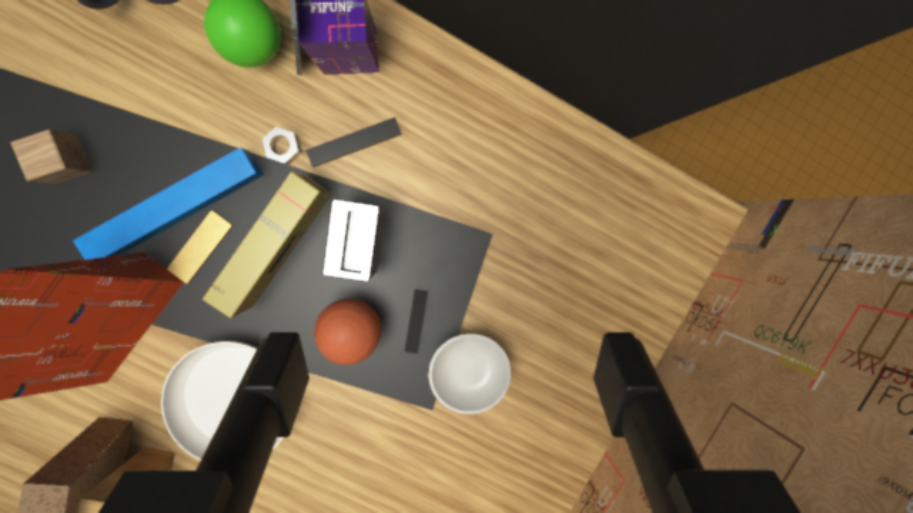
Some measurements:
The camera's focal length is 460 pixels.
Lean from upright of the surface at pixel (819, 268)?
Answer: 0 degrees
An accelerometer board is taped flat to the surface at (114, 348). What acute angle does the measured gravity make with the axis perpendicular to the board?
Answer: 72 degrees
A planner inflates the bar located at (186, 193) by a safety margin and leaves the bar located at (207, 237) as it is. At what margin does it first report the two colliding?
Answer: 0.6 cm
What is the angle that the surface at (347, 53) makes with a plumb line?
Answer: 0 degrees
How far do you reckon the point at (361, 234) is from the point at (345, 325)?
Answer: 9.0 cm
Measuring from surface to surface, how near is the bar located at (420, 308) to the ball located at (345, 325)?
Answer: 3.2 cm
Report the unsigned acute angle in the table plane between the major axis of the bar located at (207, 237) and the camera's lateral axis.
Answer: 52 degrees
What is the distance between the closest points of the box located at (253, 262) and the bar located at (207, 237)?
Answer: 3.4 cm
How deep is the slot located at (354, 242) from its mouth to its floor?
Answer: 2.2 cm
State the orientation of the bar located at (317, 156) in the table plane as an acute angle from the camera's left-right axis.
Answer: 20 degrees
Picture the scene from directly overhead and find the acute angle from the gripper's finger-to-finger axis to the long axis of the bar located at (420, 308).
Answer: 80 degrees
